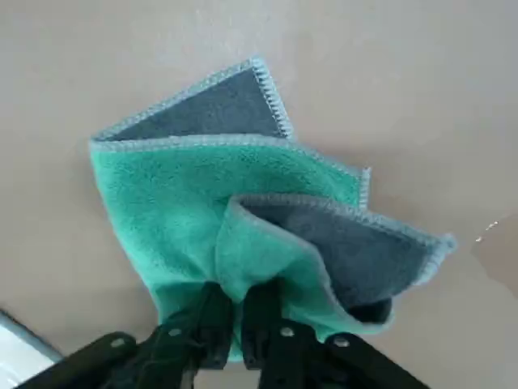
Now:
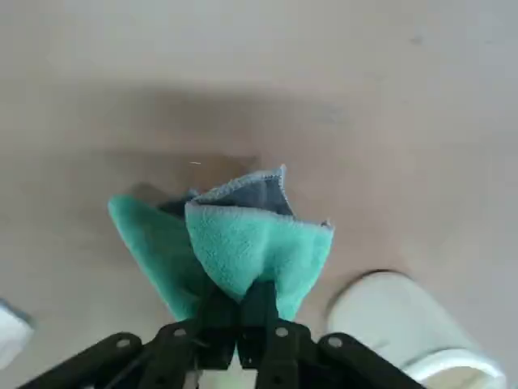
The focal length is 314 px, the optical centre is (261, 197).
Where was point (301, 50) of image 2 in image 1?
out of view
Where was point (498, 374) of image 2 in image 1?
out of view
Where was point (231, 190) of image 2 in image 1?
moved
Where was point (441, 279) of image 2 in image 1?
out of view
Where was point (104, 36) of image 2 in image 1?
[368, 44]
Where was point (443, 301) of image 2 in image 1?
out of view
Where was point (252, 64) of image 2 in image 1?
out of view
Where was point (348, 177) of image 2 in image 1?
out of view
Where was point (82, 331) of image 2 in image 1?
out of view
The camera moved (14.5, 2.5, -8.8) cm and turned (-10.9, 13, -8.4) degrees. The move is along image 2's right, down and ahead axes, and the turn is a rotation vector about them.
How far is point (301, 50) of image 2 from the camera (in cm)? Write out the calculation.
Same point in image 1: out of view, so can't triangulate
Estimated depth ≈ 25.8 cm
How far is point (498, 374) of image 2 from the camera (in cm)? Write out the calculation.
Same point in image 1: out of view, so can't triangulate
Estimated depth ≈ 29.0 cm
